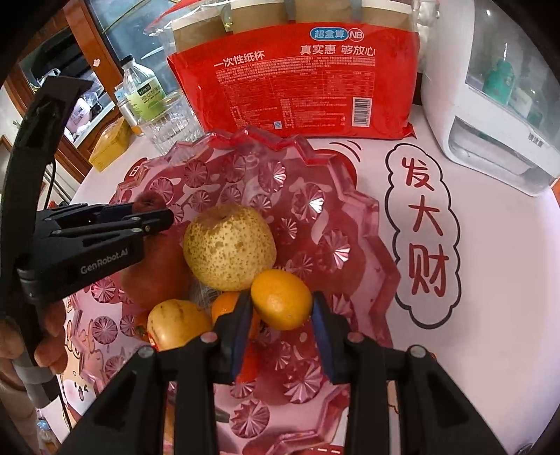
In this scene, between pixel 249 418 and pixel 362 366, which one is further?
pixel 249 418

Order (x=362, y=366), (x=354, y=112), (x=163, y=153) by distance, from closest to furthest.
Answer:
1. (x=362, y=366)
2. (x=354, y=112)
3. (x=163, y=153)

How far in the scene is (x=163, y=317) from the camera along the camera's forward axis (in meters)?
0.12

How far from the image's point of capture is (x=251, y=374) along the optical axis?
0.382 feet

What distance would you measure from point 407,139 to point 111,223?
1.098 ft

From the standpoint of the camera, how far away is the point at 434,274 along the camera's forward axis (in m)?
0.15

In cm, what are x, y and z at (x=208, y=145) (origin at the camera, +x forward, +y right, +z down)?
(18.6, -7.0, -9.4)

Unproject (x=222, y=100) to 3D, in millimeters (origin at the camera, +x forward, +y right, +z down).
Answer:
(203, -68, -164)

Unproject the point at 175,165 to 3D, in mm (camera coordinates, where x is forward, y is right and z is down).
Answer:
(196, -111, -79)

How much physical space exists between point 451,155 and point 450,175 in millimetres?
29

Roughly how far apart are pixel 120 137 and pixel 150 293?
1.496 ft

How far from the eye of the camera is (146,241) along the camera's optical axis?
0.15 metres

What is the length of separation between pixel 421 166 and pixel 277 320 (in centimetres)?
24.1

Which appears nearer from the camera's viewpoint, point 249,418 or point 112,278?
point 249,418

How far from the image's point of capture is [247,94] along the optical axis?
0.642 ft

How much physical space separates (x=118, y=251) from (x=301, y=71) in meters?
0.22

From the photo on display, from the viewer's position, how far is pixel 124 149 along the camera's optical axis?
0.37 meters

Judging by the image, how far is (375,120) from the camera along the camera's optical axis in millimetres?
209

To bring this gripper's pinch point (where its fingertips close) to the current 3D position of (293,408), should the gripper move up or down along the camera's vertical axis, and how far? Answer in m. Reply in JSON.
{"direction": "down", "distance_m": 0.055}

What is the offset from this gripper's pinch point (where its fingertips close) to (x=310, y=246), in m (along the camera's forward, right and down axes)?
(0.027, 0.021, -0.032)

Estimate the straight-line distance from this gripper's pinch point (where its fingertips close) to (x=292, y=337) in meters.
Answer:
0.03

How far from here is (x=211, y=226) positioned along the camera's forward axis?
0.14 m

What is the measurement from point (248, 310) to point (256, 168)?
0.13m

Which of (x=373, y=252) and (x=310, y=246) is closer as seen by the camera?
(x=373, y=252)

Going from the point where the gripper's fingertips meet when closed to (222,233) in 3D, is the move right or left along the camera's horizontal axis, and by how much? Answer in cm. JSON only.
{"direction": "left", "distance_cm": 3.8}

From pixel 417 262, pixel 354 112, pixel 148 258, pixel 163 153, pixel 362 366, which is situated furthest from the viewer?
pixel 163 153

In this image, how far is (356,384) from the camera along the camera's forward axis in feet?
0.18
